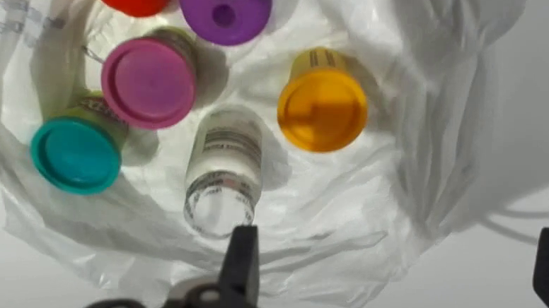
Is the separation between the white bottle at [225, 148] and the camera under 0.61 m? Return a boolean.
true
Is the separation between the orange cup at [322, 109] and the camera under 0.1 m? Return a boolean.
false
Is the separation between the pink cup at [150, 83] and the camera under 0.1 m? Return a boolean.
false
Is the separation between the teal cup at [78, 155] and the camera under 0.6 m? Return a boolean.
true
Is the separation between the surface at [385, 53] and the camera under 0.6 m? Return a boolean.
true
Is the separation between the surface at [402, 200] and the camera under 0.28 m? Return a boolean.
false
